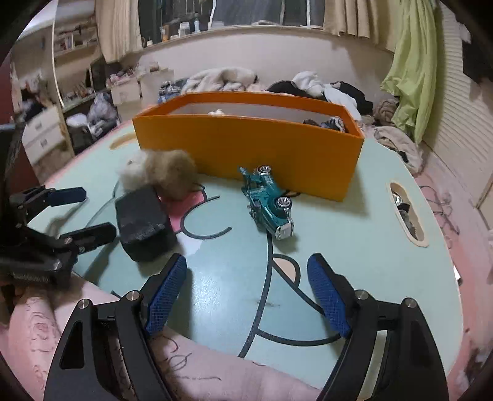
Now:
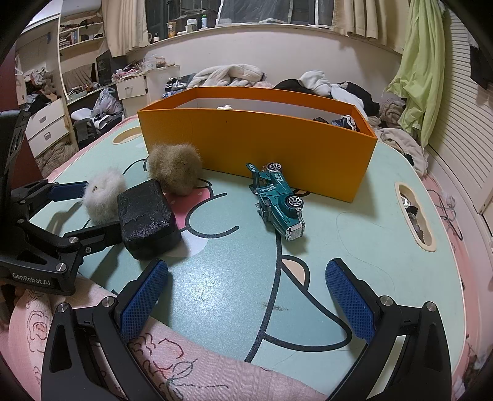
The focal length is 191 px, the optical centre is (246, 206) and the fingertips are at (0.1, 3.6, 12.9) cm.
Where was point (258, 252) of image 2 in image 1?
[250, 251]
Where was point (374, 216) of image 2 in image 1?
[365, 214]
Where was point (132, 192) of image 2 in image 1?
[128, 197]
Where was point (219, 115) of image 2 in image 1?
[211, 120]
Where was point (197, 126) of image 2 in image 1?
[188, 133]
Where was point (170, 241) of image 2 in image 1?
[166, 242]
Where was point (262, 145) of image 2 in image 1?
[252, 150]
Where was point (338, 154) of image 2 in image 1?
[325, 155]
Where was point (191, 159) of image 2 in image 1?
[184, 164]
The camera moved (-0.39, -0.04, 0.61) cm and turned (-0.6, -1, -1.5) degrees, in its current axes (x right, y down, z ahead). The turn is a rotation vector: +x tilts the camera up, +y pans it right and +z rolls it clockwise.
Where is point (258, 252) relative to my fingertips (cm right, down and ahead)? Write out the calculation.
In image 1: (250, 251)
Lens distortion: small
Without the rotation = (250, 251) rotated by (0.6, 1, 1.5) degrees = (252, 249)
Parallax in x = 252 - 258 = -6 px, too small to triangulate
Depth by eye ~ 12.5 cm
Right of the camera = (x - centre x) * depth / focal length = (258 - 246) * 12.5 / 191 = 0.8 cm
Down from the camera = (y - centre y) * depth / focal length = (252 - 206) * 12.5 / 191 = 3.0 cm
Offset = (right, down, depth) - fingertips = (0.8, 3.0, 12.5) - (0.1, 3.6, 12.9) = (0.7, -0.6, -0.4) cm
Is that point where the fingertips would close? yes
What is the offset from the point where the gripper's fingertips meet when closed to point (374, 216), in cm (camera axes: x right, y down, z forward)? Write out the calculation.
In image 1: (365, 214)
Lens distortion: too large to triangulate
Depth by eye ~ 14.7 cm
Right of the camera ~ 11.9 cm
Down from the camera ~ 0.9 cm
Offset = (right, down, depth) - fingertips = (11.9, 0.9, 14.7) - (0.1, 3.6, 12.9) = (11.8, -2.7, 1.8) cm
Is that point where the fingertips would close? no
